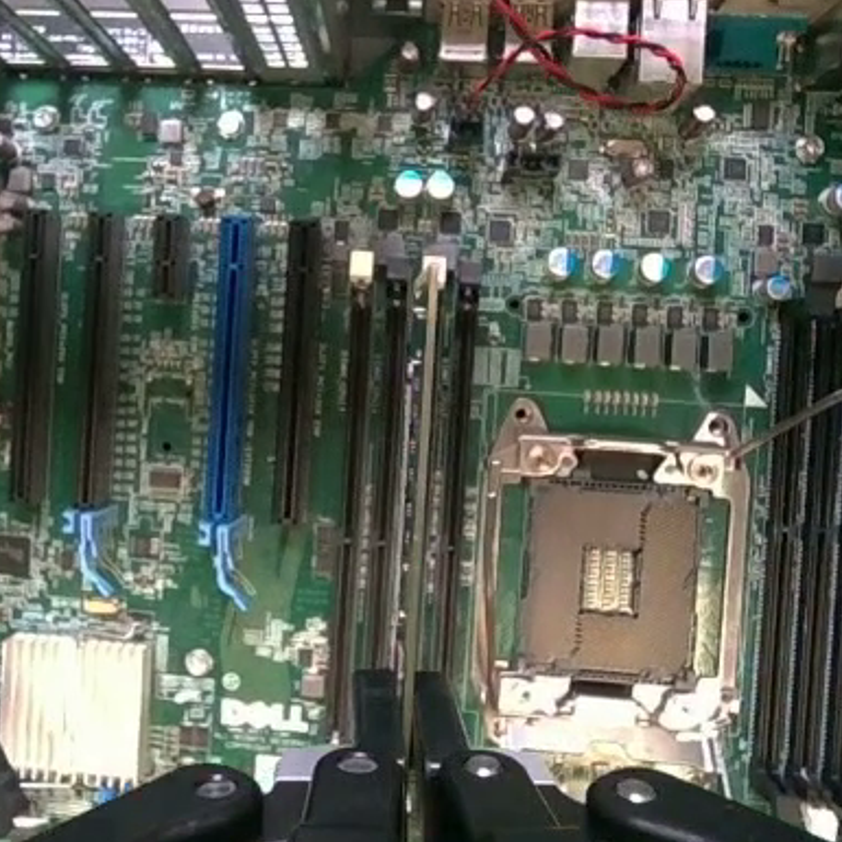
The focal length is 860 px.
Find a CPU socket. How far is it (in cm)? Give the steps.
Location: (606, 571)
Opposite edges: (478, 588), (740, 603)
Size in the image = sqrt((740 - 478)**2 + (603 - 588)**2) = 262 px
Actual size ~ 7.7 cm
Distance from the camera = focal length * actual size / size in the image = 860 * 7.7 / 262 = 25.3 cm
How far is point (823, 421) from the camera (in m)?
0.245
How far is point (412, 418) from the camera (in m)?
0.256
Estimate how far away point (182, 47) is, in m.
0.240
